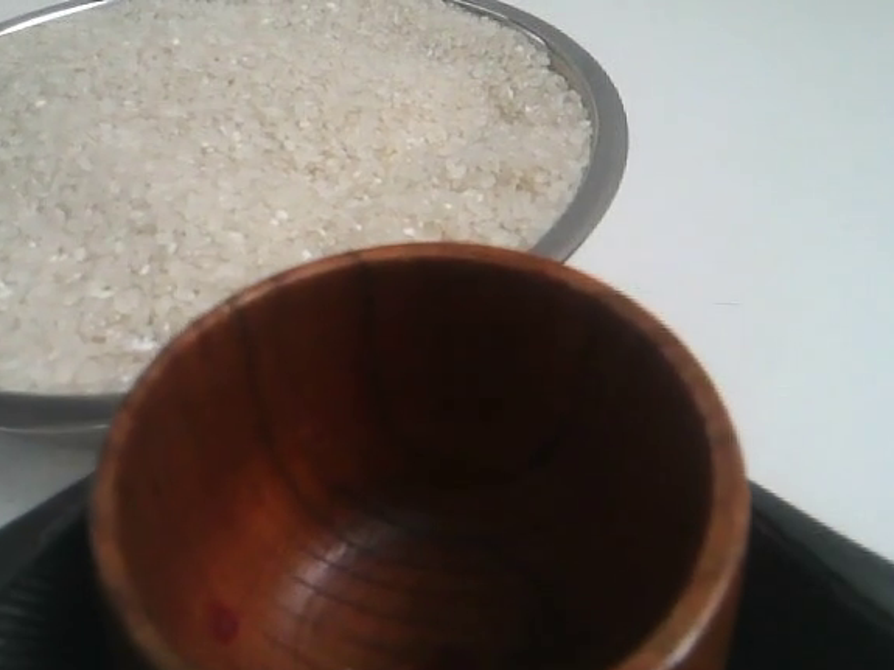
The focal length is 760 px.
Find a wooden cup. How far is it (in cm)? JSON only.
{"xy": [423, 498], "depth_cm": 12.5}
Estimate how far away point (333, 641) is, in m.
0.113
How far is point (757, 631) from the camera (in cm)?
8.8
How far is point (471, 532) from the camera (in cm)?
12.3
